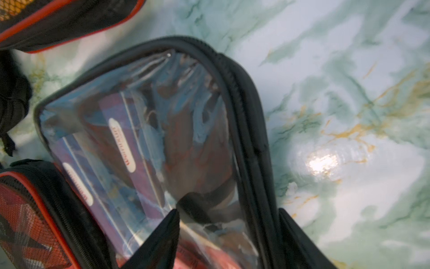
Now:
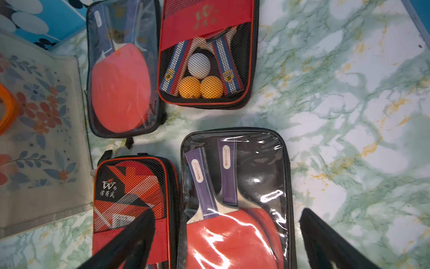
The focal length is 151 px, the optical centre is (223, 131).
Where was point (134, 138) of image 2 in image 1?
[11, 135]
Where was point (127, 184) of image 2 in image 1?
[8, 219]
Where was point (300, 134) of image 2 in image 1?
[296, 36]
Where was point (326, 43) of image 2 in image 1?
out of view
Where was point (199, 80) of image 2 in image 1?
out of view
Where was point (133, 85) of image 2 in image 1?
out of view
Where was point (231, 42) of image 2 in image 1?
out of view
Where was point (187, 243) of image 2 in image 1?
out of view
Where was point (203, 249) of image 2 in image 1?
out of view
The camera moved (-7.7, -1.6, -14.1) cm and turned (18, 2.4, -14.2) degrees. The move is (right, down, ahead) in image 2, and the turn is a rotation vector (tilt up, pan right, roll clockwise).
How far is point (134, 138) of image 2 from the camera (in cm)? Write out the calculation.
Match in image 1: (11, 135)
Lens distortion: small
With the camera's turn undone = (11, 135) rotated by (-18, -2.4, 14.2) degrees = (-9, 127)
Parallax in x = -9 - 134 = -143 px
Pixels from centre = -9 - 223 = -232 px
Depth = (focal length × move right - pixels from centre × move ahead) / parallax = (151 × (-7.7) - (-232) × (-14.1)) / (-143) = (-1162.7 - 3271.2) / (-143) = -4433.9 / (-143) = 31.0 cm
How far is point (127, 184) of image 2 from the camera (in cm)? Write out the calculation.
Match in image 1: (8, 219)
Lens distortion: small, but non-square pixels can throw off triangulation
Estimated depth ≈ 26.2 cm
